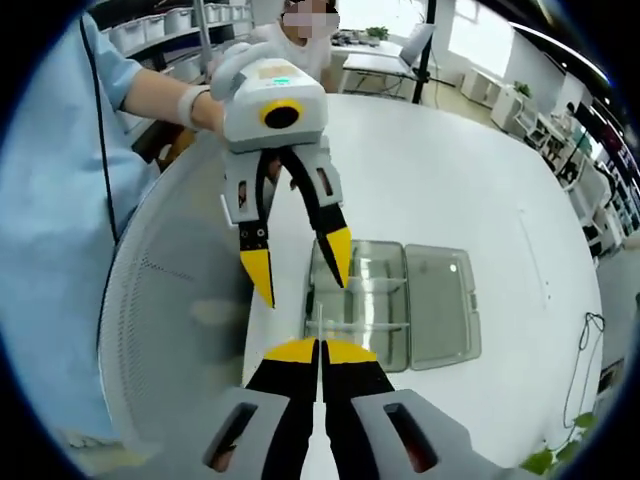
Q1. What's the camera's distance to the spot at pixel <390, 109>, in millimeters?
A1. 555 millimeters

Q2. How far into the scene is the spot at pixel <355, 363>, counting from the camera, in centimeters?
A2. 8.0 centimeters

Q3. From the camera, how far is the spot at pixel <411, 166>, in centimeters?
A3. 40.8 centimeters

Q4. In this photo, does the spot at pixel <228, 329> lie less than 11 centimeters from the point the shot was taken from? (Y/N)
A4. N

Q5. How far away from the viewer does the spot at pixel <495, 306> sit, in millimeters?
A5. 255 millimeters

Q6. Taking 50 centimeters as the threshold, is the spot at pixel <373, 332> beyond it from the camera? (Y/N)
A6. N

